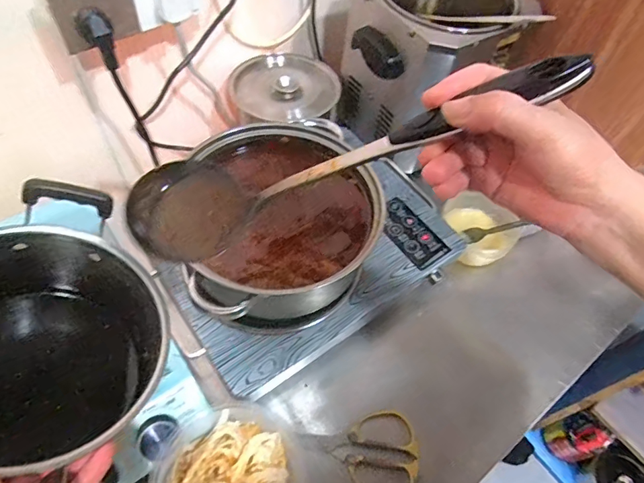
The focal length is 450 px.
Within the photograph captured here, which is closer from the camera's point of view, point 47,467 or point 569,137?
point 569,137

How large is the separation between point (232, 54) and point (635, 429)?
1.127 meters

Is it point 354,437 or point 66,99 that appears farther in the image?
point 66,99

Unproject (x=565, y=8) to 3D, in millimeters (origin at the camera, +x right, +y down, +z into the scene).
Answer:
(372, -356, 687)

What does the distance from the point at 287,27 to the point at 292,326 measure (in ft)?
1.744

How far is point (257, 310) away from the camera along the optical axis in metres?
0.512

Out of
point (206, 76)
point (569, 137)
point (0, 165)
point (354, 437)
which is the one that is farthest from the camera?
point (206, 76)

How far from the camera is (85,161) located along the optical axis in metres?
0.662

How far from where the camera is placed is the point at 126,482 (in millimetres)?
455

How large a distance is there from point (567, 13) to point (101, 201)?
71.4cm

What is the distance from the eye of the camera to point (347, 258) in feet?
1.603

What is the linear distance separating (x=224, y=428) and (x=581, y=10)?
746 millimetres

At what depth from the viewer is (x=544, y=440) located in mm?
1252

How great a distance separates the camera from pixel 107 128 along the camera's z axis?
0.663 metres

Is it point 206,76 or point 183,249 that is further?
point 206,76

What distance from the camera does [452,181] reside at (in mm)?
281

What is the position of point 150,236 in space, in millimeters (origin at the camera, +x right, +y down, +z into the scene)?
(-131, -4, 343)

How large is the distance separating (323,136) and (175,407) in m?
0.349

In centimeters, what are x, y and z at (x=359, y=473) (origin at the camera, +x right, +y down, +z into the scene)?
(4.1, 25.5, 49.4)

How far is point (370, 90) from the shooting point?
2.301ft

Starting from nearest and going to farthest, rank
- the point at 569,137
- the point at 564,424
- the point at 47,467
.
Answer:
the point at 569,137 < the point at 47,467 < the point at 564,424

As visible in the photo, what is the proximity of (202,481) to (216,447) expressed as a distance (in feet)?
0.108

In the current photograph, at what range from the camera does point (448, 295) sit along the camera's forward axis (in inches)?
25.05
